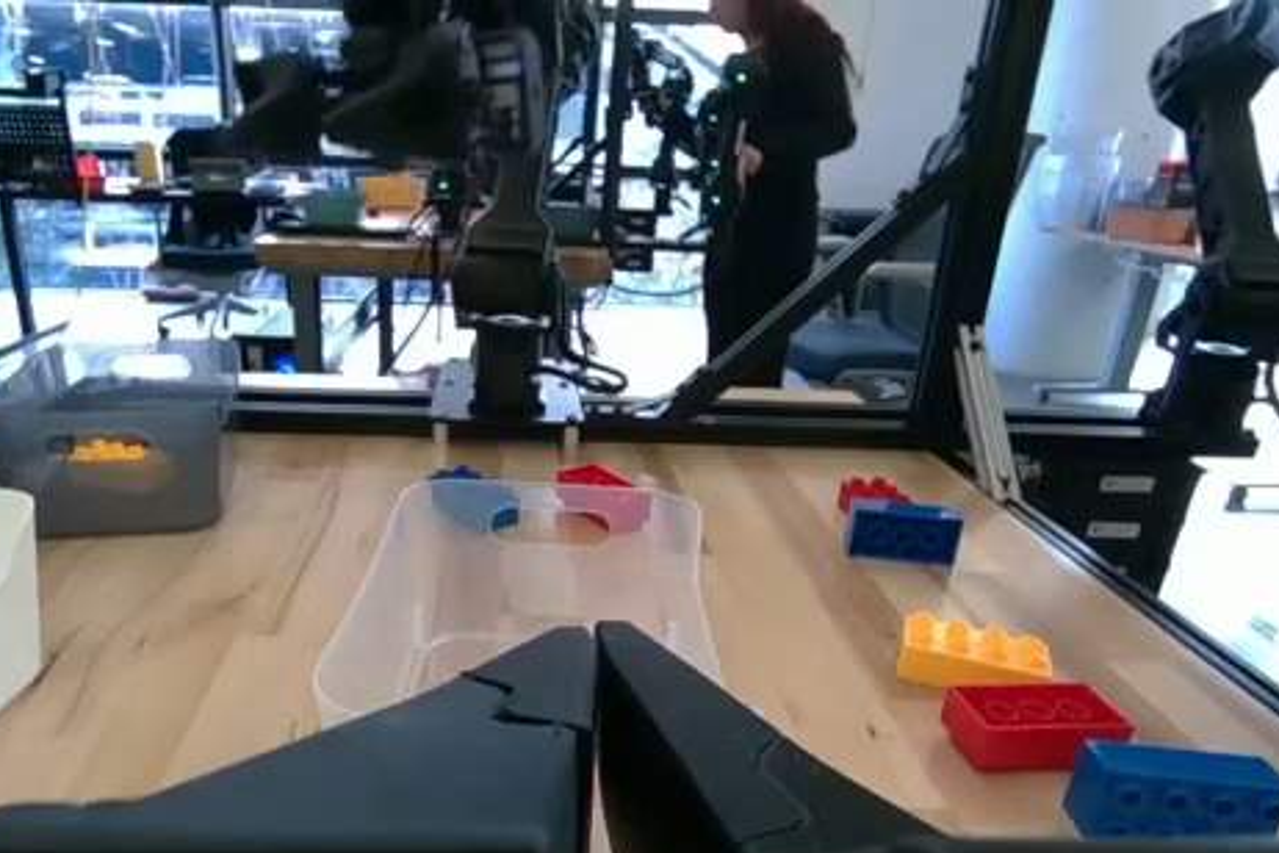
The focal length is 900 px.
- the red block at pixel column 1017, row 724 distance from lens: 37 centimetres
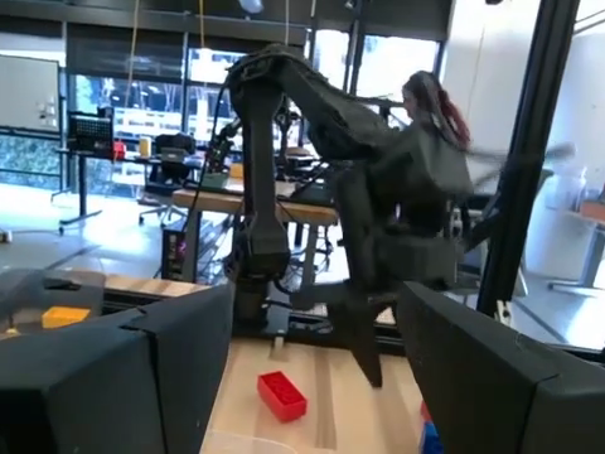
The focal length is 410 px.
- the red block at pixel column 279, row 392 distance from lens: 48 centimetres
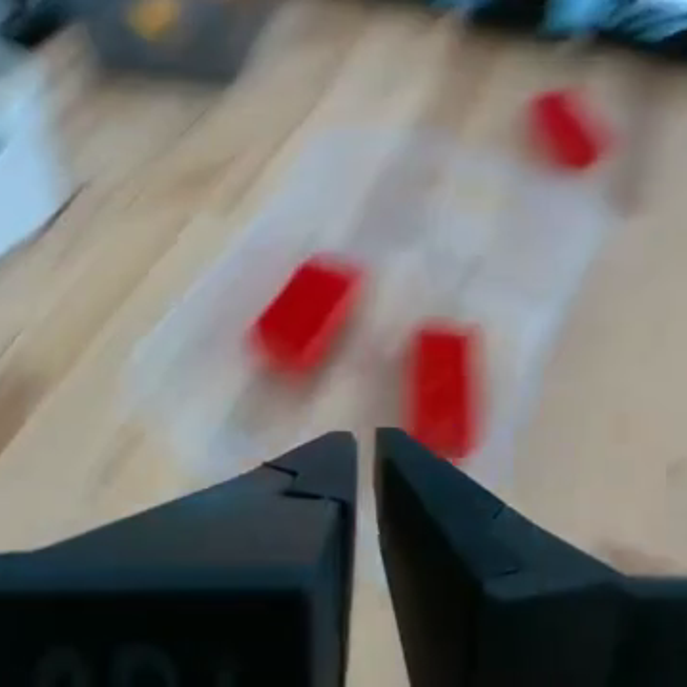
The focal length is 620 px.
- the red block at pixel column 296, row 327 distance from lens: 31 centimetres
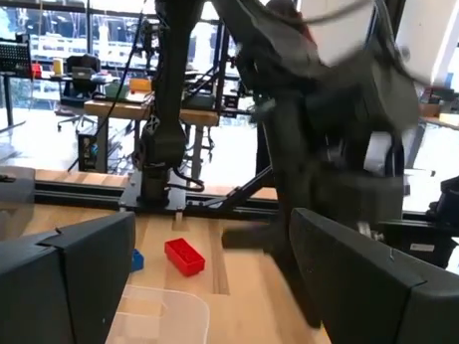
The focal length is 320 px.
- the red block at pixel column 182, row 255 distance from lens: 48 centimetres
